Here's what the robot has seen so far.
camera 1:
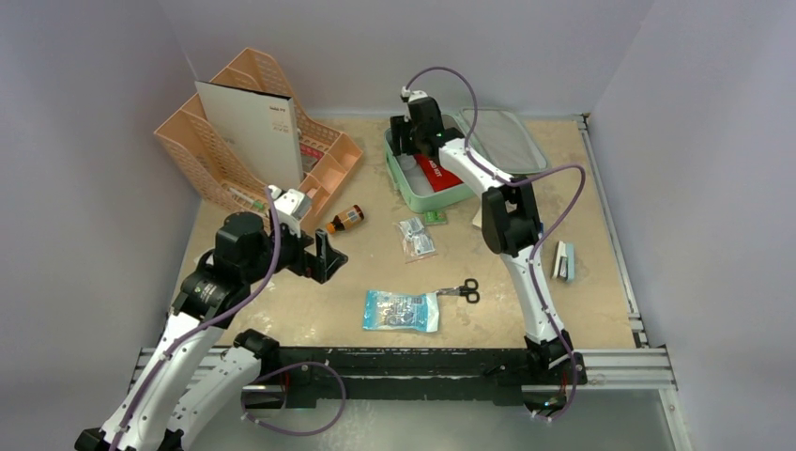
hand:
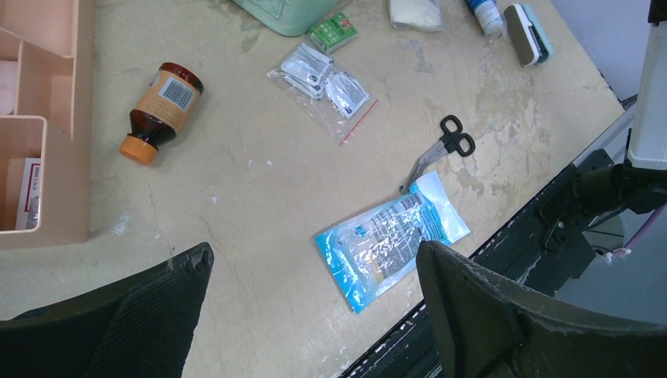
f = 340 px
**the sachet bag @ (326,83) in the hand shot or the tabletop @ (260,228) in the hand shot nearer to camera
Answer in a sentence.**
In the depth comparison of the sachet bag @ (326,83) in the hand shot and the tabletop @ (260,228) in the hand shot, the closer one is the tabletop.

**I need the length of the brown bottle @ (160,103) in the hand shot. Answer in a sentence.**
End to end, the brown bottle @ (160,103) in the hand shot spans about 10.1cm.

